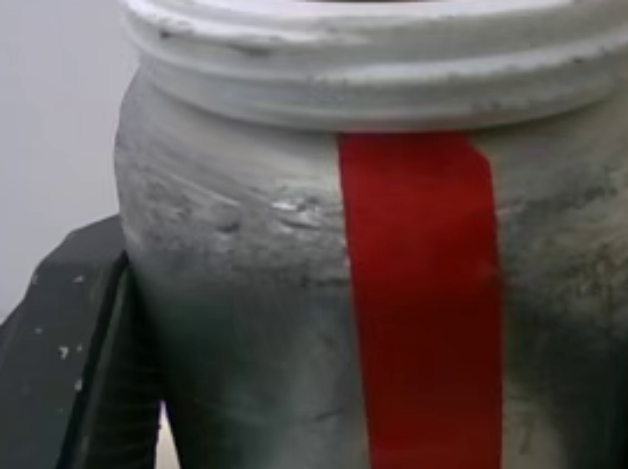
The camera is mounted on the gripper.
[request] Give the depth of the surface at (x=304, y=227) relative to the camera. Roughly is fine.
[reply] ~0.06 meters
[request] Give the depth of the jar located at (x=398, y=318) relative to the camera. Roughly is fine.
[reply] ~0.06 meters
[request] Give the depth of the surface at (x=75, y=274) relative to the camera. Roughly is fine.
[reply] ~0.08 meters
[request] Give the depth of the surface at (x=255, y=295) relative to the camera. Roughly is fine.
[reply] ~0.07 meters
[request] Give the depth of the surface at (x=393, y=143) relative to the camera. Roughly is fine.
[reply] ~0.06 meters
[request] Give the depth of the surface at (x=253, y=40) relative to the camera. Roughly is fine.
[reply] ~0.06 meters
